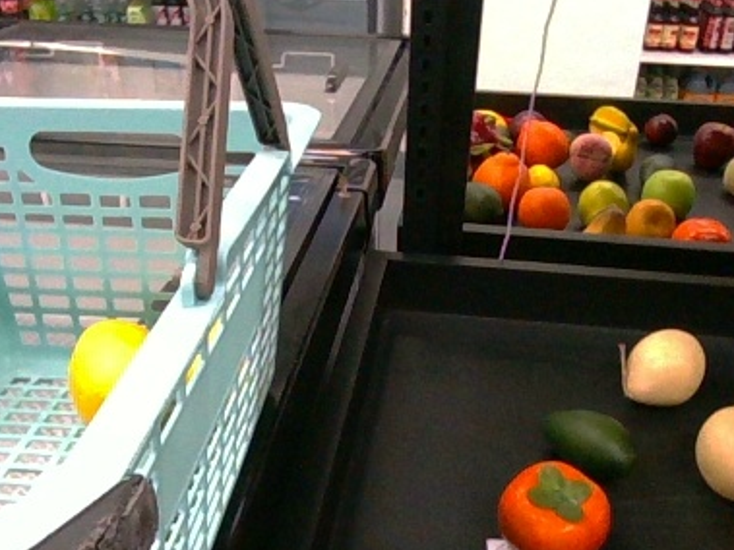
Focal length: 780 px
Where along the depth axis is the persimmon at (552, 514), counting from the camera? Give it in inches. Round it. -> 22 inches
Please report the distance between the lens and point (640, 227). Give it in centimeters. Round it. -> 109 centimeters
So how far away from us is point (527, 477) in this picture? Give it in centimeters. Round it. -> 61 centimeters
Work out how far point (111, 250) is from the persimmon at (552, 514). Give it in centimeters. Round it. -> 37 centimeters
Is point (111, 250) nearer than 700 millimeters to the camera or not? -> Yes
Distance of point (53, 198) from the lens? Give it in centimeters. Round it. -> 52 centimeters
